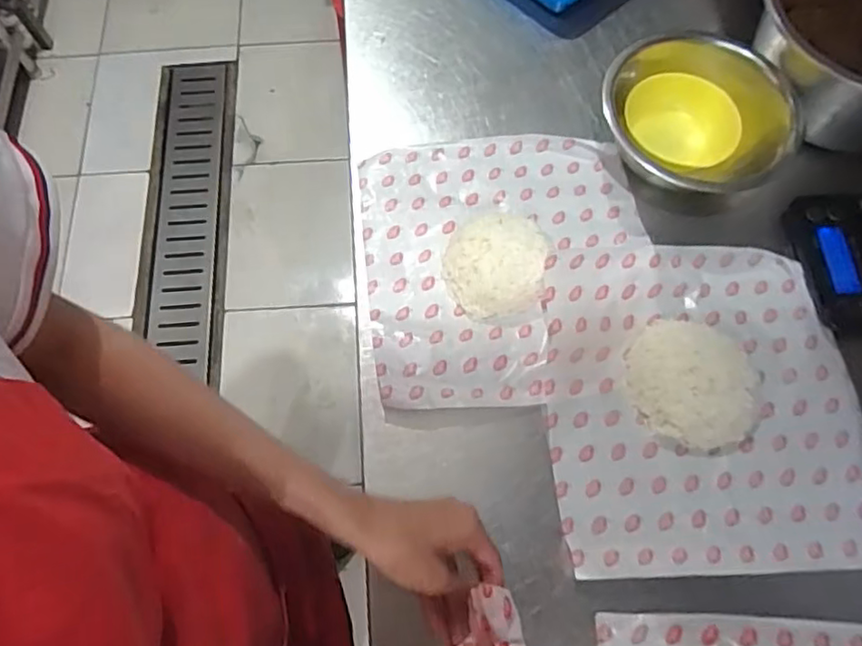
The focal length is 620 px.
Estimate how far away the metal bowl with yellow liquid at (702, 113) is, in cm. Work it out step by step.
Endpoints: (602, 113), (800, 113)
Real span: about 18.0 cm
Span in pixels = 800 - 602 = 198 px
Distance from the camera = focal length * real span / span in pixels = 620 * 18.0 / 198 = 56.4 cm
